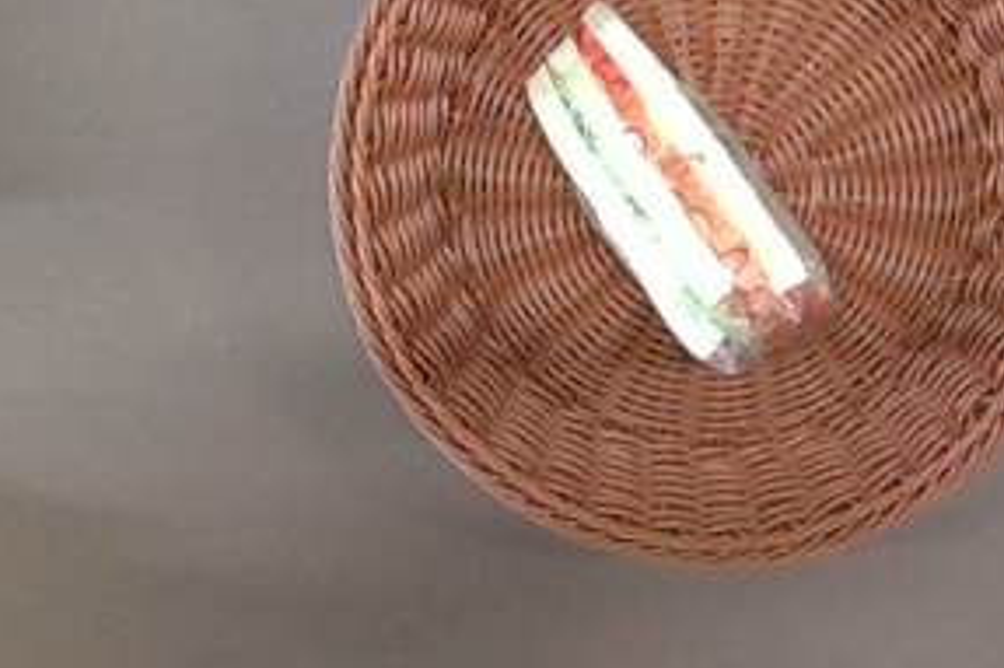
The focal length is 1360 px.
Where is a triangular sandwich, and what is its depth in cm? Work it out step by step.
Location: (669, 183)
Endpoints: (603, 236), (732, 140)
Size in pixels = √((732 - 603)² + (236 - 140)²) = 161 px
True size ≈ 5.6 cm
Depth = focal length × true size / size in pixels = 1360 × 5.6 / 161 = 47.3 cm
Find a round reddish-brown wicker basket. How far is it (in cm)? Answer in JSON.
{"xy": [946, 1], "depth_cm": 52.3}
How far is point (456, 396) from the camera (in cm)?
54.4
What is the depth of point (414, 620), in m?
0.619
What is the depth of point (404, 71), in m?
0.510
